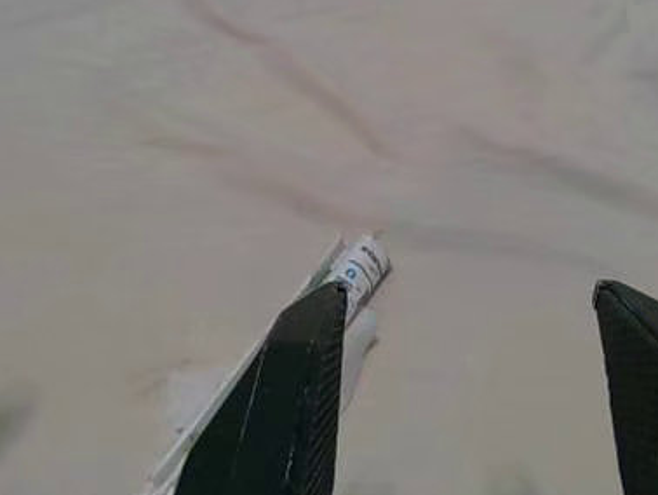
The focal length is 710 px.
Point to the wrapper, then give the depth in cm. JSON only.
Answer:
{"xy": [361, 269], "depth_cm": 30.5}

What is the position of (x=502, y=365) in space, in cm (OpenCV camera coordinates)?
(6.9, 4.7, 27.5)

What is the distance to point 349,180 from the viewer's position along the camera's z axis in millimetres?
362

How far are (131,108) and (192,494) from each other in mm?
393

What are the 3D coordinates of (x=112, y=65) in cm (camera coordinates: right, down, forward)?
(-14.0, -11.9, 47.0)

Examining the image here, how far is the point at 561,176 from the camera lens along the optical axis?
336 mm

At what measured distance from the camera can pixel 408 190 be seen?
0.349 meters

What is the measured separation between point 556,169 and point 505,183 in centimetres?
2.7

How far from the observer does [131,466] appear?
0.278 m

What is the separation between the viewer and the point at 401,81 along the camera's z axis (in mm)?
410

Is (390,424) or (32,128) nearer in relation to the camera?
(390,424)

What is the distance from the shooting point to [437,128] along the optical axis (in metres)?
0.377

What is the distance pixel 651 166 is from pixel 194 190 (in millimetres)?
234

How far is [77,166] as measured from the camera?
16.01 inches

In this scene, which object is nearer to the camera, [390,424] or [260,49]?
[390,424]

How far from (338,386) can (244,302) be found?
21.7 cm

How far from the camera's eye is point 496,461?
0.251 metres

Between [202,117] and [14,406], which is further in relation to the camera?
[202,117]
